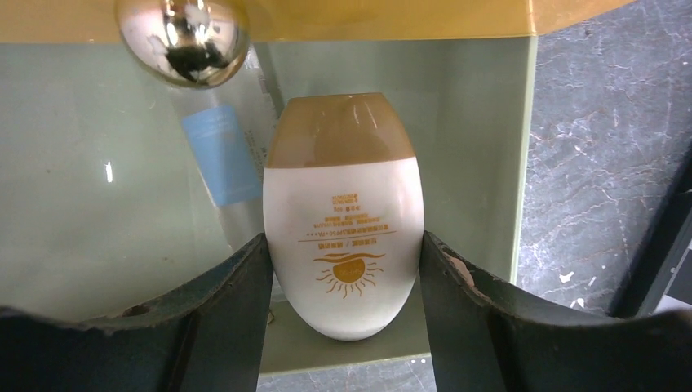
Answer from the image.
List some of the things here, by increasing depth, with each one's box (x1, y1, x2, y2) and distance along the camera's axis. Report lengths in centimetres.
1. open drawer: [0, 38, 536, 373]; 19.5 cm
2. clear plastic bottle: [169, 47, 277, 251]; 19.8 cm
3. black plastic object: [610, 150, 692, 318]; 24.0 cm

